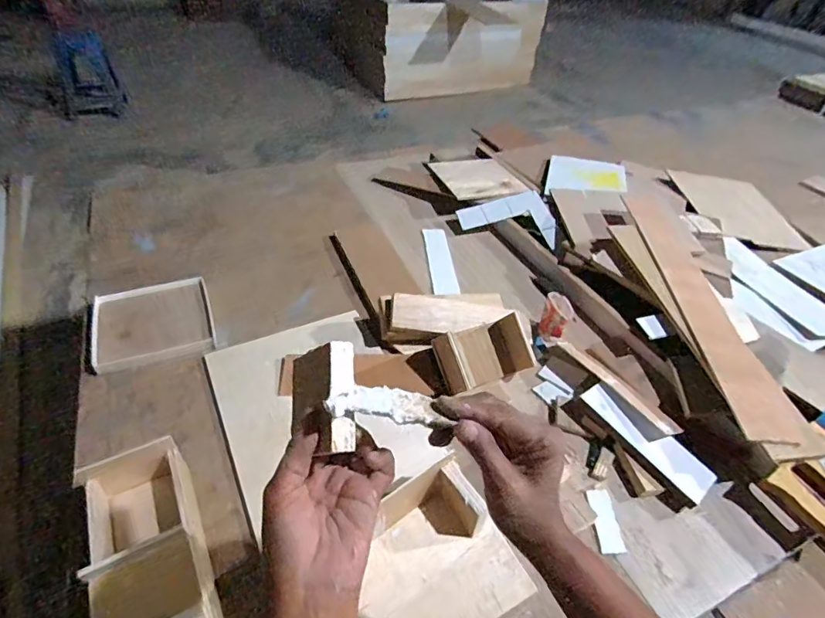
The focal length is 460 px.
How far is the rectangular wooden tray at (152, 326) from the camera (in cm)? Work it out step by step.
Opposite edges: (89, 337), (211, 313)
Physical span ≈ 20.5 cm
Span in pixels = √((211 − 89)² + (337 − 313)²) = 124 px
Depth = focal length × physical span ÷ span in pixels = 460 × 20.5 ÷ 124 = 76.0 cm
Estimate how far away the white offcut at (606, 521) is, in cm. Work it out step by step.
Opposite edges: (597, 488), (614, 554)
Physical span ≈ 8.5 cm
Span in pixels = √((614 − 597)² + (554 − 488)²) = 68 px
Depth = focal length × physical span ÷ span in pixels = 460 × 8.5 ÷ 68 = 57.5 cm
